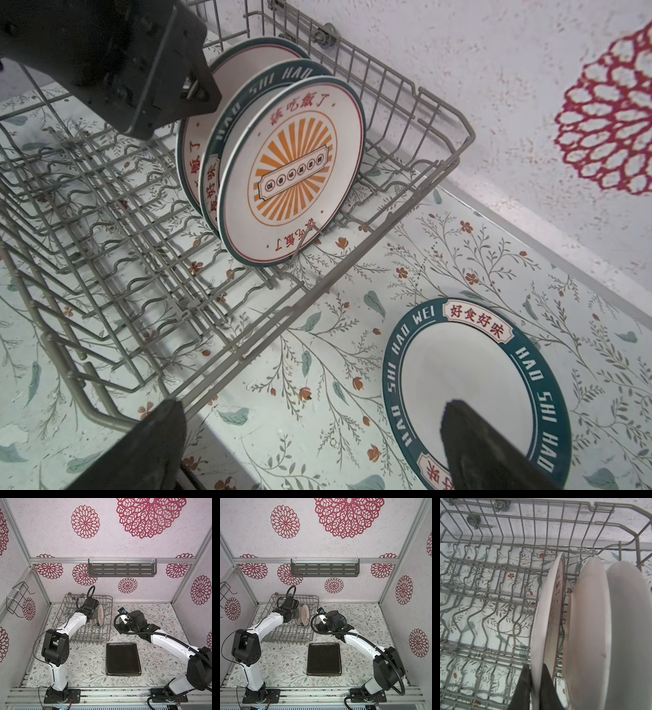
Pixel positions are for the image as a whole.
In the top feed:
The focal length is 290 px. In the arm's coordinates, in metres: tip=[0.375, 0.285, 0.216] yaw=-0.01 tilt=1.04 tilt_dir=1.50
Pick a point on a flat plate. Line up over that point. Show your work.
Flat plate: pixel (477, 372)
Spot straight below the gripper: (290, 439)
Gap right in the picture ≈ 0.193 m
Gap up in the picture ≈ 0.055 m
Picture right, in the arm's axes = (cos(yaw), sin(yaw)) = (cos(-0.01), sin(-0.01)) = (1.000, -0.010)
Picture up, in the arm's axes = (-sin(yaw), cos(yaw)) = (0.010, 1.000)
Move = gap right · picture right + gap up · picture up = 0.193 · (1.000, -0.010) + 0.055 · (0.010, 1.000) = (0.194, 0.053) m
Target = tip + move = (0.375, 0.285) + (0.194, 0.053) = (0.569, 0.338) m
Distance to move = √(0.194² + 0.053²) = 0.201 m
Lined up to begin with (within 0.02 m)? 0.201 ≥ 0.02, so no
